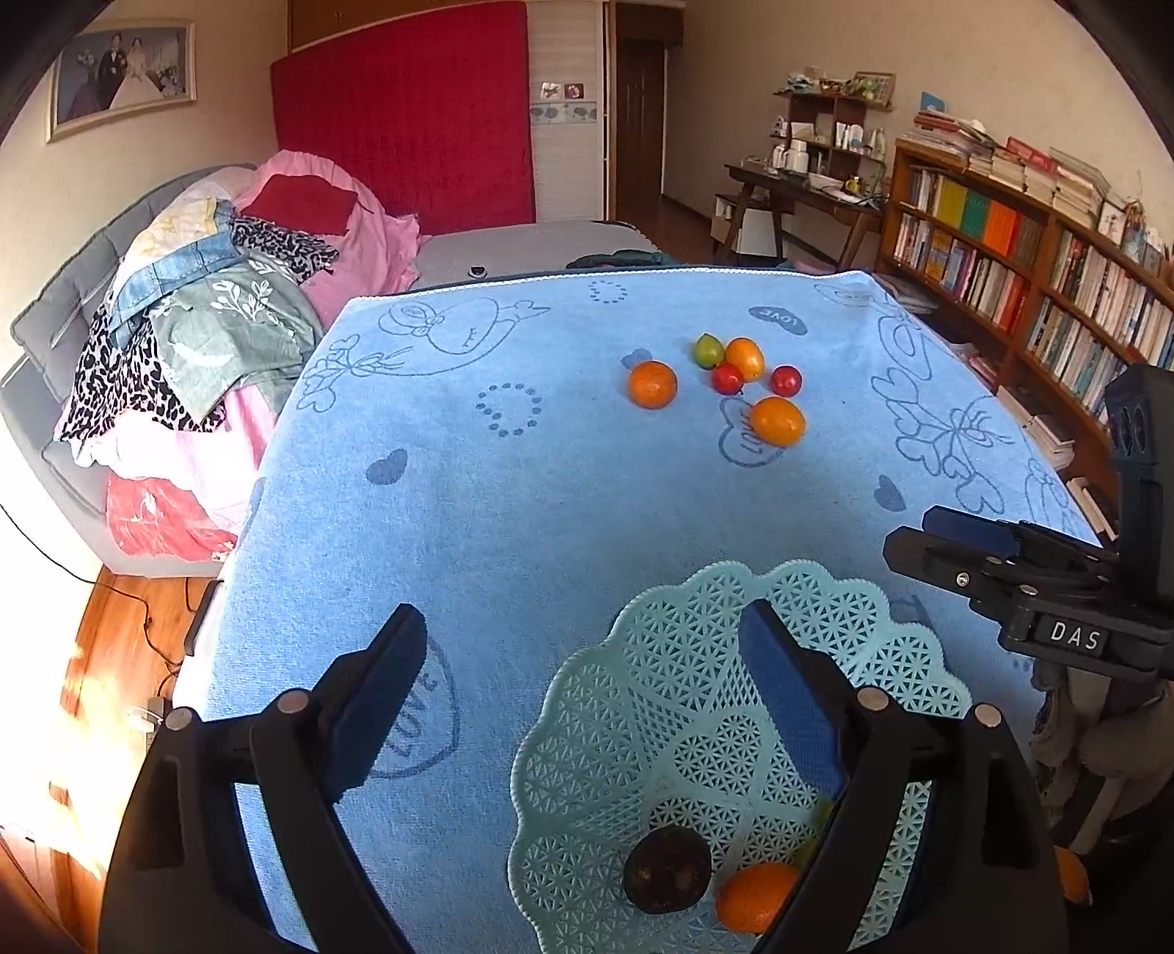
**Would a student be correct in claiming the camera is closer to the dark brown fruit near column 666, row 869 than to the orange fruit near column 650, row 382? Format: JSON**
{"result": "yes"}

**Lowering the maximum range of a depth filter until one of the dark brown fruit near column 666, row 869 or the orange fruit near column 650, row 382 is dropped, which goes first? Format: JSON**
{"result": "the orange fruit"}

